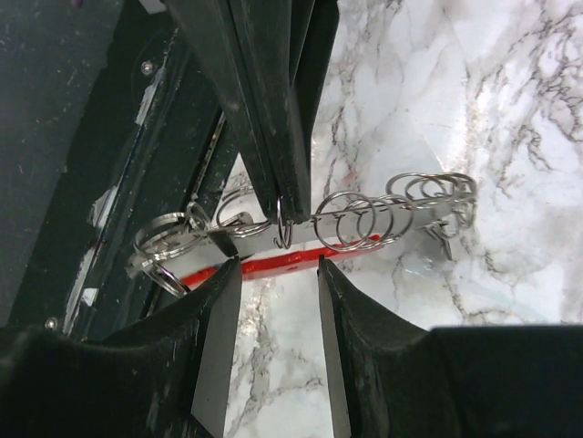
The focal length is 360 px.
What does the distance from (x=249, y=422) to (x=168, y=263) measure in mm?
193

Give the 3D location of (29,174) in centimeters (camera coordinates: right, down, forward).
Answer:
(-24.6, -4.3, 32.9)

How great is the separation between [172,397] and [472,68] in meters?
0.28

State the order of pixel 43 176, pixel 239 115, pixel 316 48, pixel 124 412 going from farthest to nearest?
pixel 43 176 > pixel 316 48 > pixel 239 115 > pixel 124 412

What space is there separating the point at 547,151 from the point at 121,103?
339 millimetres

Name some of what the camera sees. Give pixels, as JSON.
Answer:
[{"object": "keyring", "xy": [365, 219]}]

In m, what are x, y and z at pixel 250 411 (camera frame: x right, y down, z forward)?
(-0.033, 0.146, 0.273)

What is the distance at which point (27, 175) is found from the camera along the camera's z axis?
0.33 metres

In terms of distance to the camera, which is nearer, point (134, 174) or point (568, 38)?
point (568, 38)

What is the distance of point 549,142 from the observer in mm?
243

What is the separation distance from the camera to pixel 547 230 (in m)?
0.24

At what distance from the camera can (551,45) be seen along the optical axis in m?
0.25

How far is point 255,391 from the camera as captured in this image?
0.27 meters

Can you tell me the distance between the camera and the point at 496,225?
246mm

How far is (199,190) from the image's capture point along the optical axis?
0.30m

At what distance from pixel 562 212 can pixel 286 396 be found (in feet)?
0.77

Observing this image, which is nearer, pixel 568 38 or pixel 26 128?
pixel 568 38

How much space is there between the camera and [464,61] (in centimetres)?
25.8
